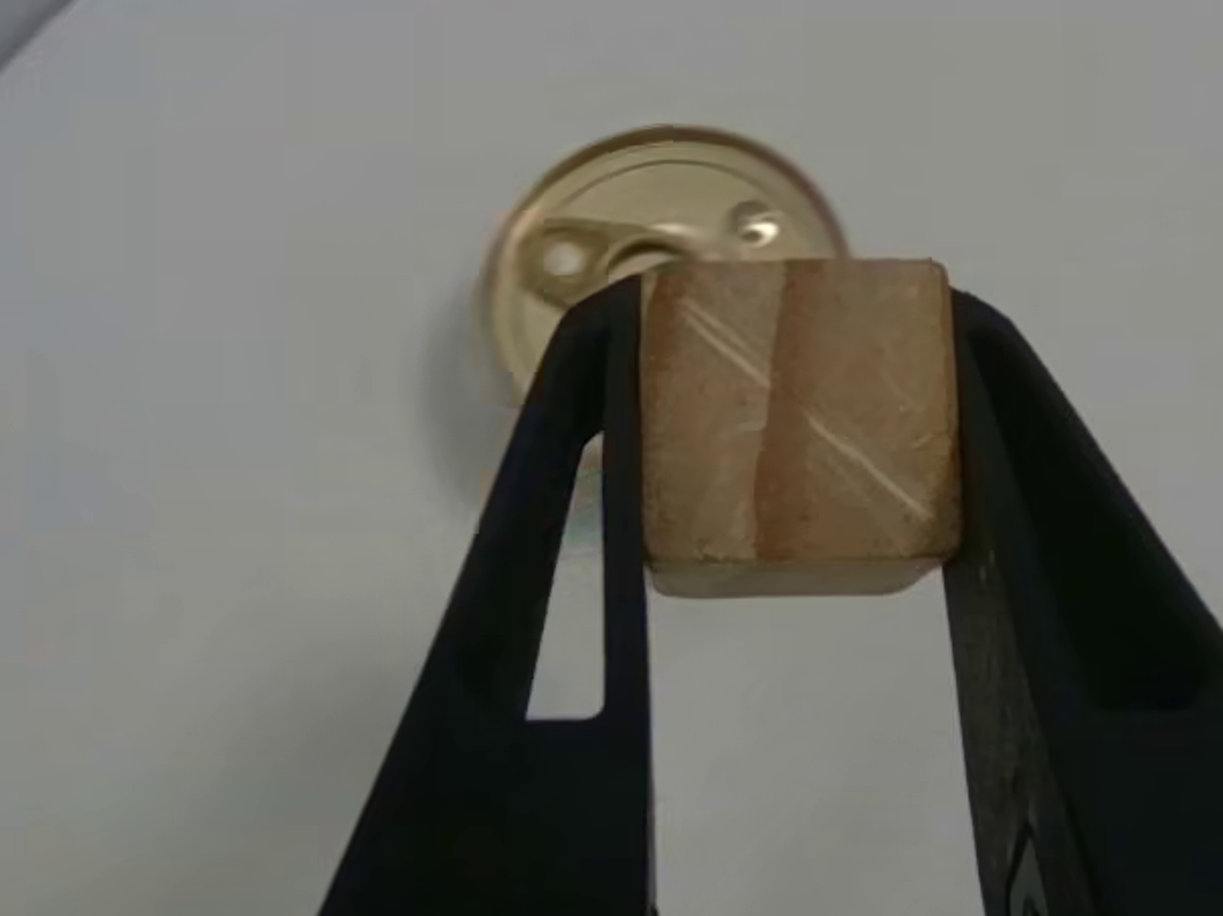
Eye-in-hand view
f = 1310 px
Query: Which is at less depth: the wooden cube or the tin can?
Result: wooden cube
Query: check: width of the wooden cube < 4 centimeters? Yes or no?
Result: Yes
